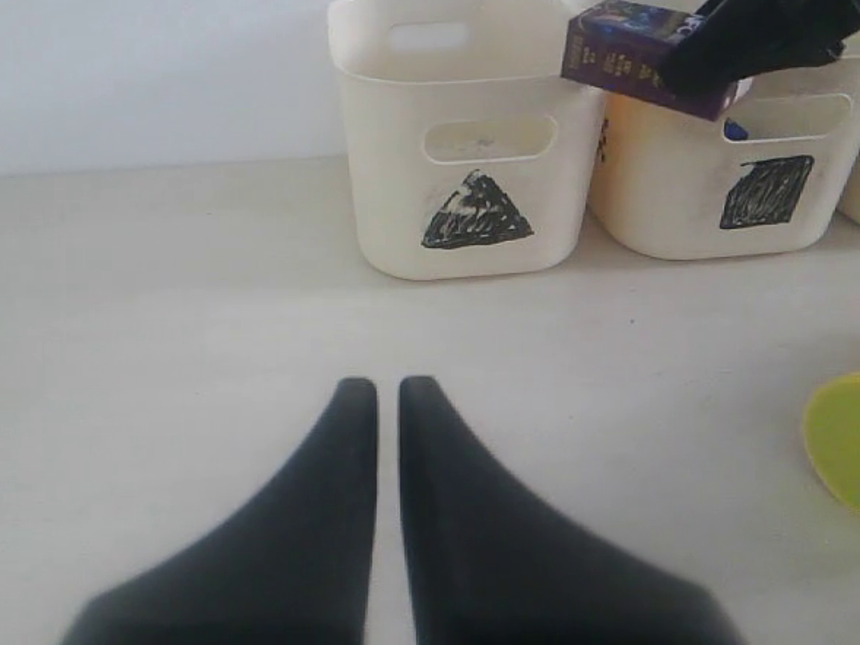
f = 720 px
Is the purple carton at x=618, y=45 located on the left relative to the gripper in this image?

no

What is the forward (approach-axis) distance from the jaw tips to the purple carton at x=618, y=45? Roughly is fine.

The purple carton at x=618, y=45 is 28 centimeters ahead.

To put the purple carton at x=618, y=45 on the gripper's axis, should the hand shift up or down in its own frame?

Go up.

